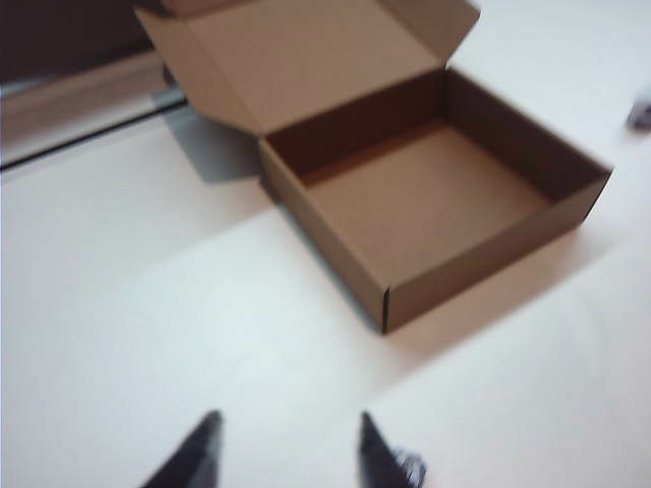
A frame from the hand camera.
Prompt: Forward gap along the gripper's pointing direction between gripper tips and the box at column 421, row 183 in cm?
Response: 34.2cm

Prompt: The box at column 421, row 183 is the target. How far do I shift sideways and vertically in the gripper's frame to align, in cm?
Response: 8.8cm to the right, then 7.9cm down

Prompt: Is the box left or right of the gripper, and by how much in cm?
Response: 8.8cm to the right

